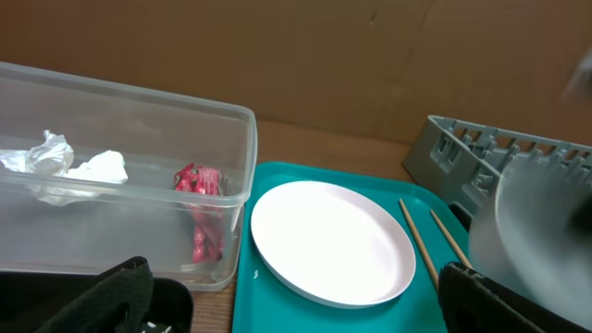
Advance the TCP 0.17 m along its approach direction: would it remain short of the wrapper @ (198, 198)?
no

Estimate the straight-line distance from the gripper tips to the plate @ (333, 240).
0.261 m

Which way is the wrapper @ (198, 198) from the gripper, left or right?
left

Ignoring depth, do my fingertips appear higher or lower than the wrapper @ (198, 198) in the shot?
lower

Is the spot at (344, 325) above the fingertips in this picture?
no

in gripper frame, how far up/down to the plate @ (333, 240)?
down by 0.157 m

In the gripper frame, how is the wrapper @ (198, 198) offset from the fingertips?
left by 0.068 m / down by 0.039 m / forward by 0.106 m

